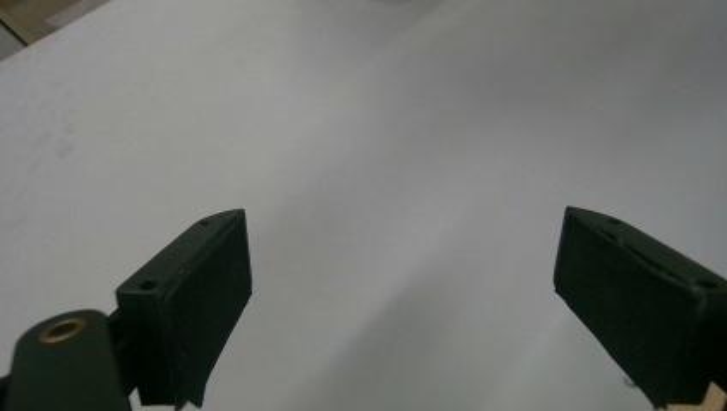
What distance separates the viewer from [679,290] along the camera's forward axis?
6.0 centimetres

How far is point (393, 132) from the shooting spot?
20.1 centimetres

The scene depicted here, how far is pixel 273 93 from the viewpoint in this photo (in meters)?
0.239

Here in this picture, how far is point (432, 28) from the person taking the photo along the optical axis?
0.243 meters

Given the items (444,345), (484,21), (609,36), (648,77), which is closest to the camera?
(444,345)

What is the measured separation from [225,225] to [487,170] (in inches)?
5.10

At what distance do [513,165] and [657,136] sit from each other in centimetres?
6.6

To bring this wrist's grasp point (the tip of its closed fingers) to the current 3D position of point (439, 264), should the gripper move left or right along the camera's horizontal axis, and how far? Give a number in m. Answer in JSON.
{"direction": "right", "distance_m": 0.022}

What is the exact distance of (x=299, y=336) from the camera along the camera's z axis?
152mm

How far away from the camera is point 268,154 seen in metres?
0.210

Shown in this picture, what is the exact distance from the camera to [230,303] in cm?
8.8

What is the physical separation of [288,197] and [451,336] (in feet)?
0.337

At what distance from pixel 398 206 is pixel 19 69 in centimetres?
36.9

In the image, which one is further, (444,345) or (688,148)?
(688,148)

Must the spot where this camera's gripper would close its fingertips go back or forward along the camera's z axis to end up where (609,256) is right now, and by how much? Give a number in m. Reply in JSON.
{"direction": "back", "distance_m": 0.038}

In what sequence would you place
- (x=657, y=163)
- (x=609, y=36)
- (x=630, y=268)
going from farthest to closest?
(x=609, y=36), (x=657, y=163), (x=630, y=268)

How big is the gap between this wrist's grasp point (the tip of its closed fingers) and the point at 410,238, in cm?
5.4

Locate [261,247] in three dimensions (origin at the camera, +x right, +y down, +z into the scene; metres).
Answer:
(-0.048, 0.021, 0.178)

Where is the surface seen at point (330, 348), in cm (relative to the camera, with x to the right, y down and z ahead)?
(-1.3, 5.7, 14.6)

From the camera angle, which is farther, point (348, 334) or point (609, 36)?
point (609, 36)

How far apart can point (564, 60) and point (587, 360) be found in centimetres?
15.9

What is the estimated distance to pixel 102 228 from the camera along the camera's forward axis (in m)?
0.205

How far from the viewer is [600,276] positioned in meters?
0.077

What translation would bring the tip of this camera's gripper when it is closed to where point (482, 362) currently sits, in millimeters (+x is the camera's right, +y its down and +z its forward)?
(33, 50, 21)

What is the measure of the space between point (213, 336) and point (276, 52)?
231 millimetres

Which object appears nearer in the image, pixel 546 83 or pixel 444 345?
pixel 444 345

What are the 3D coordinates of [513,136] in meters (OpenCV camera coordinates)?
(0.075, -0.034, 0.184)
